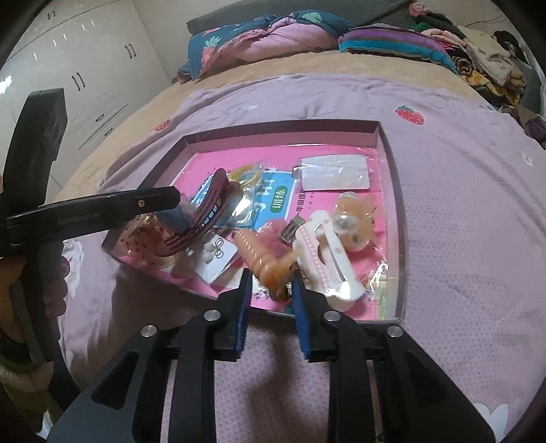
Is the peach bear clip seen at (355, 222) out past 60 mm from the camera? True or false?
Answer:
True.
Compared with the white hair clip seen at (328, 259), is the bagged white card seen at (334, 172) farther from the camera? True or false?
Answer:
True.
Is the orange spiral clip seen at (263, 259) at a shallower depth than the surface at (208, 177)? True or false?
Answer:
True.
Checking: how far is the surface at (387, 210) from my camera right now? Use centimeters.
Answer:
16.9 cm.
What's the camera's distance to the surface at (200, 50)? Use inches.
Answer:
34.9 in.
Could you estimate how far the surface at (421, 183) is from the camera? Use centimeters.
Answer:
18.1 cm.
